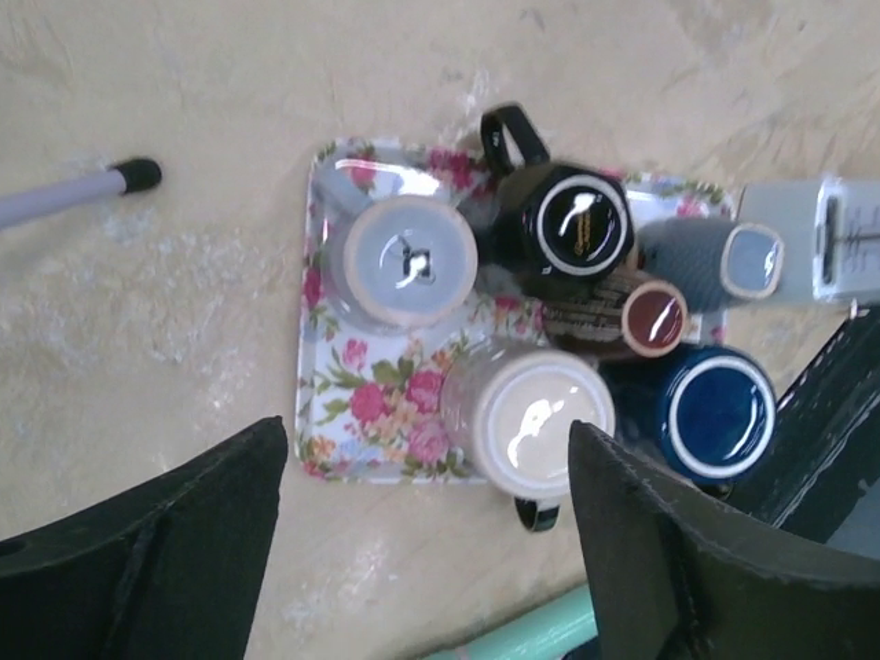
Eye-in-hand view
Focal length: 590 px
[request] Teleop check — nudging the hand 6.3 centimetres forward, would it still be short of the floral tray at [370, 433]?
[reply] yes
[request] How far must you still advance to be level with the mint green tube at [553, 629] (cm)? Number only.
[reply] 3.6
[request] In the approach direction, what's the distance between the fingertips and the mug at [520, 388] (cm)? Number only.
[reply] 10.8
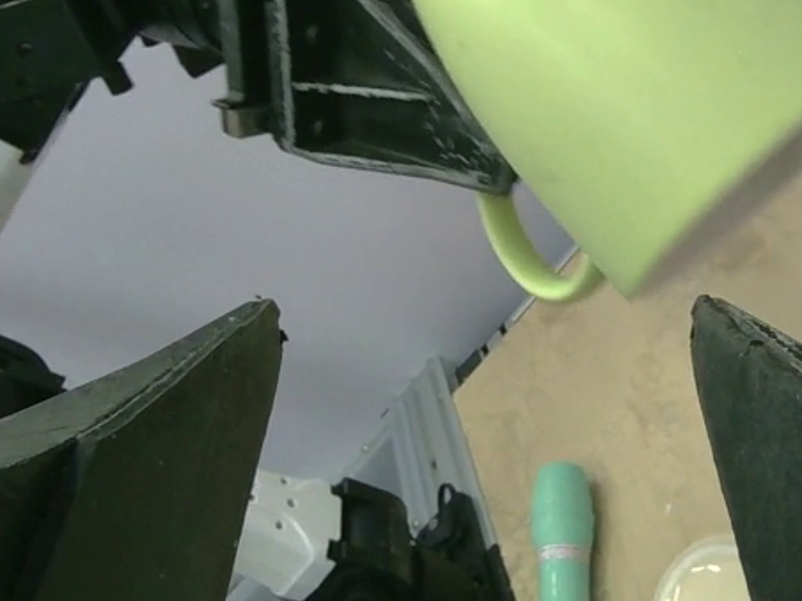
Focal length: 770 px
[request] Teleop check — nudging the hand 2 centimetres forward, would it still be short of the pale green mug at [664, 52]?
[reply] yes
